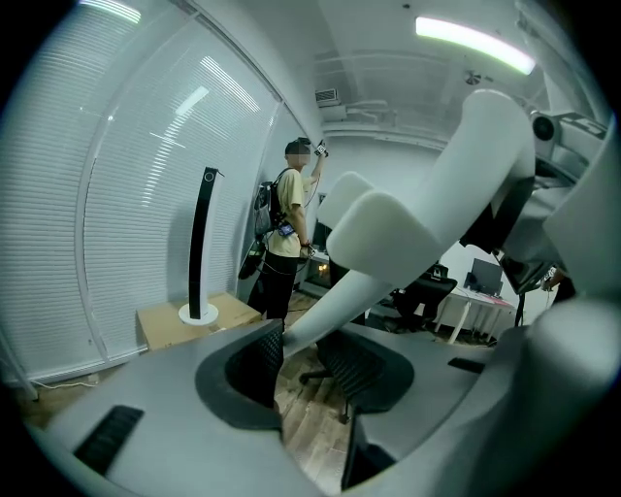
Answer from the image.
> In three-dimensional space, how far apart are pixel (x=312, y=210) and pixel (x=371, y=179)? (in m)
1.107
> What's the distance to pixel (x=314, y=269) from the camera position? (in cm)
315.4
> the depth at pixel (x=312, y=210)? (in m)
2.467
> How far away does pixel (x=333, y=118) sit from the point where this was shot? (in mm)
1981
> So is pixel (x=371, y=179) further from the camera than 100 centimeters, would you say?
Yes
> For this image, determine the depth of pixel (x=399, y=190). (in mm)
1995
